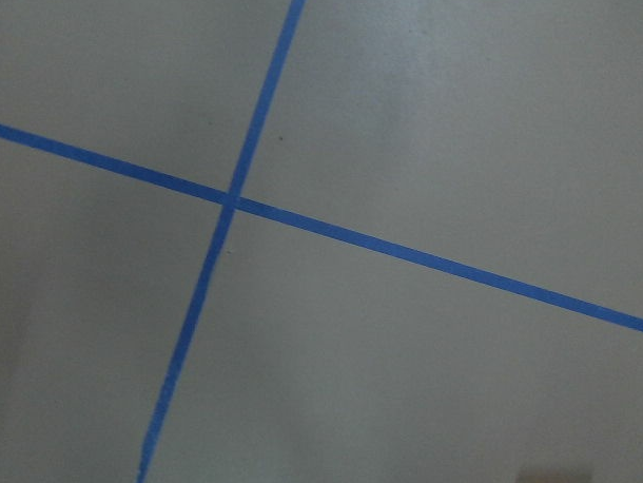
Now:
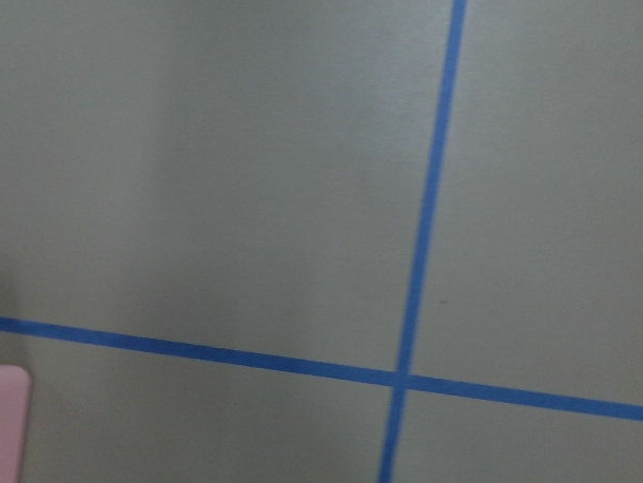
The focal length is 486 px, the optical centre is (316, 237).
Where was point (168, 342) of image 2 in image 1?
[23, 130]
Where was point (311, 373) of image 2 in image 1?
[151, 181]
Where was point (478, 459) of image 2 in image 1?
[286, 278]
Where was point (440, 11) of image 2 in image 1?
out of view
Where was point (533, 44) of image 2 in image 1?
out of view
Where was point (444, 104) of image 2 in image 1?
out of view
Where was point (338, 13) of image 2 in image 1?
out of view
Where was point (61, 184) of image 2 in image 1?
out of view
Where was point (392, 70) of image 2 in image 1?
out of view
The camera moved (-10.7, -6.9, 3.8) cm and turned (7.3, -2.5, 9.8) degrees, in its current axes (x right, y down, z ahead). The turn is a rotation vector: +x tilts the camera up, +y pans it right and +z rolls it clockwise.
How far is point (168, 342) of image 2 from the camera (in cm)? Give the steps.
Same point in image 1: (23, 130)
Lens distortion: small
With the camera's turn undone = (23, 130) rotated by (-7.3, 2.5, -9.8) degrees = (47, 242)
Parallax in x = 47 - 168 = -121 px
Pixels from centre = 47 - 316 = -269 px
Depth = (focal length * move right - pixels from centre * move ahead) / parallax = (486 * (-10.7) - (-269) * 3.8) / (-121) = (-5200.2 - (-1022.2)) / (-121) = -4178 / (-121) = 34.5 cm
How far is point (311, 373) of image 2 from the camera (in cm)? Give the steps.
Same point in image 1: (151, 181)
Lens distortion: small
With the camera's turn undone = (151, 181) rotated by (-7.3, 2.5, -9.8) degrees = (173, 270)
Parallax in x = 173 - 311 = -138 px
Pixels from centre = 173 - 316 = -143 px
Depth = (focal length * move right - pixels from centre * move ahead) / parallax = (486 * (-10.7) - (-143) * 3.8) / (-138) = (-5200.2 - (-543.4)) / (-138) = -4656.8 / (-138) = 33.7 cm
